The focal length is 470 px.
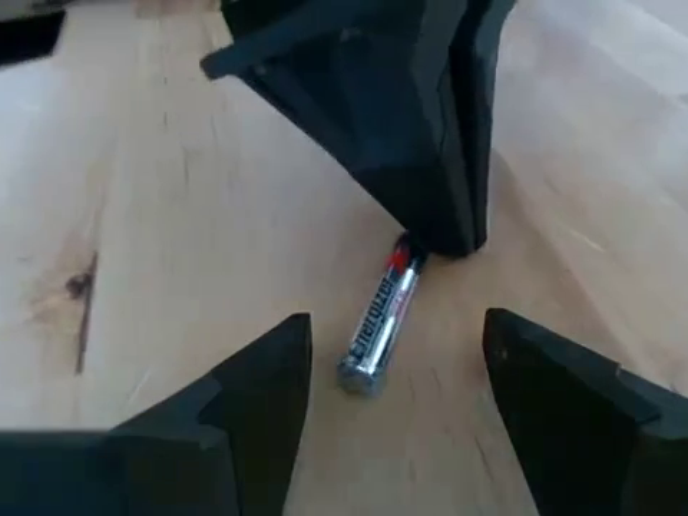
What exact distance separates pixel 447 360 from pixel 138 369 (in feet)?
0.249

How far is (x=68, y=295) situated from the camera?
13.0cm

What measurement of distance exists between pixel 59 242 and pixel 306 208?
7.6cm

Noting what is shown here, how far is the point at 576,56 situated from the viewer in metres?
0.219

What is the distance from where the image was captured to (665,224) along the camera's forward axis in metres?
0.145

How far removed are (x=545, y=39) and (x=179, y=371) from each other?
23.1 cm

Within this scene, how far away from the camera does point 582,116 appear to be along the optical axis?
185 millimetres

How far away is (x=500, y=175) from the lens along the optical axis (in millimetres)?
161

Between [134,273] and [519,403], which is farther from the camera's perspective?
[134,273]

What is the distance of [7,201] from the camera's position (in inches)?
6.09

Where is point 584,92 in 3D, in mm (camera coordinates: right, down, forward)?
(104, -72, 197)

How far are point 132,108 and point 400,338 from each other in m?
0.148

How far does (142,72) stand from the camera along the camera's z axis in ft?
0.685

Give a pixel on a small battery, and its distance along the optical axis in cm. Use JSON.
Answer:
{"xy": [379, 328], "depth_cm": 11.7}

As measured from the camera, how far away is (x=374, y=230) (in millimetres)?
143

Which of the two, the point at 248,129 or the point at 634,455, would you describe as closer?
the point at 634,455

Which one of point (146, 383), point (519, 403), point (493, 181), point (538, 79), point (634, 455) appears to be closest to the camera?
point (634, 455)

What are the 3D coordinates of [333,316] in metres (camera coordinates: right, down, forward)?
(-0.003, 0.015, 0.124)
